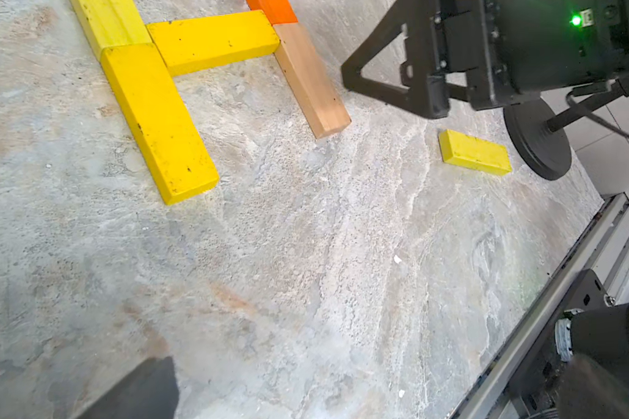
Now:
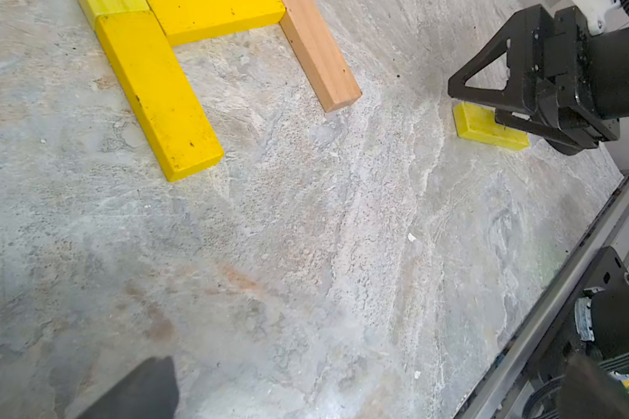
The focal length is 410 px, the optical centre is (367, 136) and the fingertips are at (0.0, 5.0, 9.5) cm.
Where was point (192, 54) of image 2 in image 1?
[190, 83]
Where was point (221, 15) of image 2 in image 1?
[219, 47]
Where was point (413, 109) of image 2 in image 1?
[400, 135]
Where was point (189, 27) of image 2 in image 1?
[188, 59]
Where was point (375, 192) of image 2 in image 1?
[363, 215]
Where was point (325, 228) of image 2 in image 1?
[314, 250]
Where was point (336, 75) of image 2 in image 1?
[327, 103]
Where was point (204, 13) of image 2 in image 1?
[203, 45]
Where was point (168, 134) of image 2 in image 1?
[167, 159]
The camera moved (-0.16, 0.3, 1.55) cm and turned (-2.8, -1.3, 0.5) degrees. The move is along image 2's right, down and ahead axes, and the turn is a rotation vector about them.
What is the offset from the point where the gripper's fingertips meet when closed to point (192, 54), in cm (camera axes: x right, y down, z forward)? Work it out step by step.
Match in image 1: (190, 83)
Lens distortion: small, but non-square pixels can throw off triangulation
Depth by eye ≈ 25.6 cm
Right of the camera ≈ -10.9 cm
Down from the camera ≈ -4.8 cm
From the fingertips = (right, down, depth) - fingertips = (-10.9, -4.8, 25.6) - (0.0, 5.0, 9.5) = (-10.9, -9.8, 16.1) cm
Between the fingers? no
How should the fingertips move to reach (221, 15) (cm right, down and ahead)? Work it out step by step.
Match in image 1: (219, 47)
Lens distortion: small, but non-square pixels can throw off triangulation
Depth by eye ≈ 26.2 cm
Right of the camera ≈ -9.3 cm
Down from the camera ≈ -7.3 cm
From the fingertips = (right, down, depth) - fingertips = (-9.3, -7.3, 26.2) - (0.0, 5.0, 9.5) = (-9.3, -12.3, 16.7) cm
Between the fingers? no
